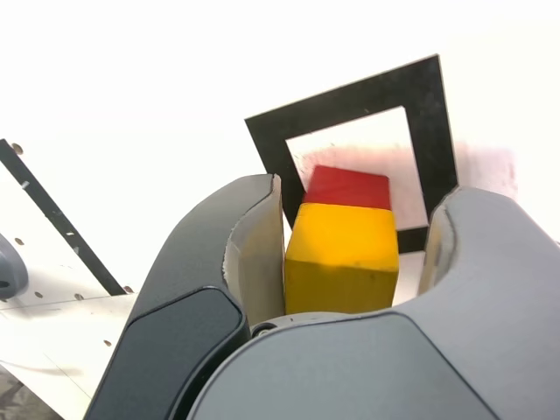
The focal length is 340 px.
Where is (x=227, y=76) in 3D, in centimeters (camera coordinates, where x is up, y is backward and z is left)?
(6.8, -17.4, 2.5)

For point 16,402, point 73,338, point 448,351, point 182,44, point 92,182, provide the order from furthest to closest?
point 16,402 → point 73,338 → point 92,182 → point 182,44 → point 448,351

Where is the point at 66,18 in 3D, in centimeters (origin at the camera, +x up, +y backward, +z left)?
(10.1, -17.7, 11.1)

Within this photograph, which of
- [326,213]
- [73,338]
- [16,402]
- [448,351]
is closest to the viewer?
[448,351]

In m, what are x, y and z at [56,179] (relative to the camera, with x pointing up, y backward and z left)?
(0.022, -0.242, 0.158)

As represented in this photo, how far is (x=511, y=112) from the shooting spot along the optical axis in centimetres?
15.2

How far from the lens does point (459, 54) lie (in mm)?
145

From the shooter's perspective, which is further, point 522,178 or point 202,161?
point 202,161

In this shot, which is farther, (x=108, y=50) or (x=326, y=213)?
(x=108, y=50)

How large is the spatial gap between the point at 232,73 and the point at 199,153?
5.2cm

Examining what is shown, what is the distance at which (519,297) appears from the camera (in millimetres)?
61

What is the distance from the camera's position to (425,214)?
0.622 ft

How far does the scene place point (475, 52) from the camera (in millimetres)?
143

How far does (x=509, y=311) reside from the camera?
5.9 cm

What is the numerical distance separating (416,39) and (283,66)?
61 millimetres

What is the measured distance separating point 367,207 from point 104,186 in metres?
0.180

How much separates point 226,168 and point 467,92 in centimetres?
13.0

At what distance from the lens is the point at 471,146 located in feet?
0.538

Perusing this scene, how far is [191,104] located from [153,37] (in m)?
0.037

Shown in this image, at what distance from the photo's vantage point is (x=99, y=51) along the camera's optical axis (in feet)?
0.599

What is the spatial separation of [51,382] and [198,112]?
459 mm

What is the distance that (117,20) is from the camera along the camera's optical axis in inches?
6.75

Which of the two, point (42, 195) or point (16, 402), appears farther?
point (16, 402)
